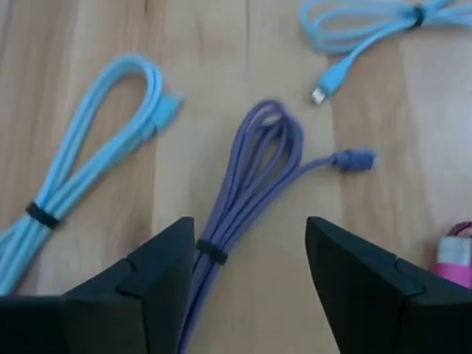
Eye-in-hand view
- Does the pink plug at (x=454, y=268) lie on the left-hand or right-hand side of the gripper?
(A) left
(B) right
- B
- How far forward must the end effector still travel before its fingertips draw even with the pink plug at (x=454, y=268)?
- 0.017 meters.
